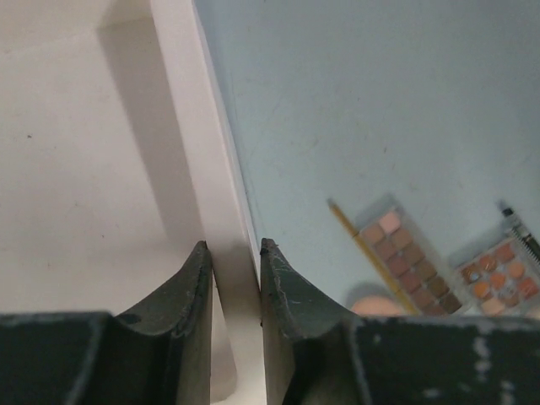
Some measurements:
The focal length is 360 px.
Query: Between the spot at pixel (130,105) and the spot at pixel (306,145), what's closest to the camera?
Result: Should be the spot at pixel (130,105).
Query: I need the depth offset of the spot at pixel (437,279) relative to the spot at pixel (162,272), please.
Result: Estimated 232 mm.
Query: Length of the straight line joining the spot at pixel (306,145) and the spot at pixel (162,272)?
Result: Just about 272 mm.
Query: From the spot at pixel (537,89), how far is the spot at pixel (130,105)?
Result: About 441 mm, straight-line.
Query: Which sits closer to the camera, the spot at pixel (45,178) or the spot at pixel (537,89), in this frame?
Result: The spot at pixel (45,178) is in front.
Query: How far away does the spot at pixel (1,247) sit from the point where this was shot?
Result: That's 165 mm.
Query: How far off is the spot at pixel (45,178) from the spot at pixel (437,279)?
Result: I'd say 376 mm.
